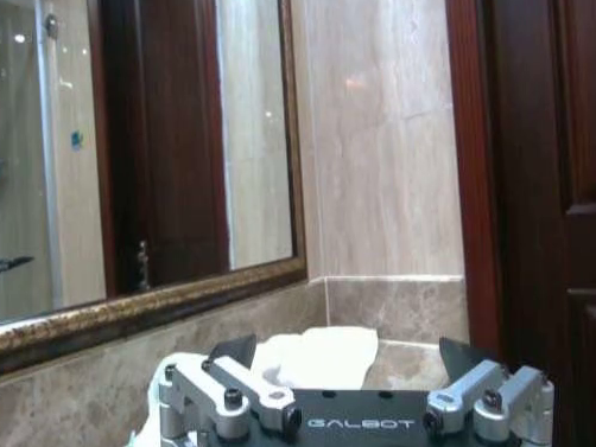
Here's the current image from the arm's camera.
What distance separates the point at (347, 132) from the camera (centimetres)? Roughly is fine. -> 100 cm
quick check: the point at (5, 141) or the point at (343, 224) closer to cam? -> the point at (343, 224)
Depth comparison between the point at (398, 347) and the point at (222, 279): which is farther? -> the point at (398, 347)
